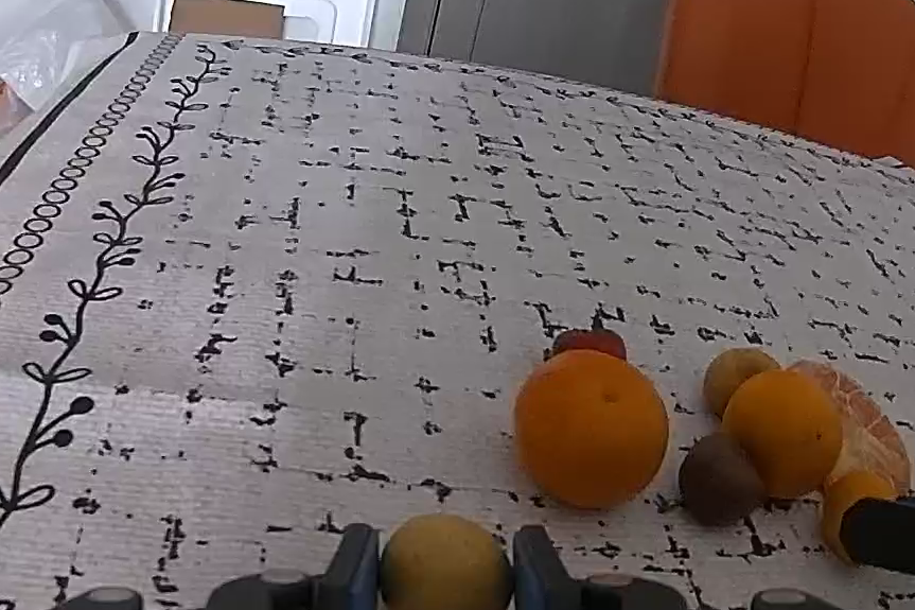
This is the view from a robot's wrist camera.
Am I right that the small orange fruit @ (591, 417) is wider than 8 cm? nope
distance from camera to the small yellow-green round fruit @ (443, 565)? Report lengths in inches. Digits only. 5.4
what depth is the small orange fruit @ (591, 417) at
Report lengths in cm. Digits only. 19.6
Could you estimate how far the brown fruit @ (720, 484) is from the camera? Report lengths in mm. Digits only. 208
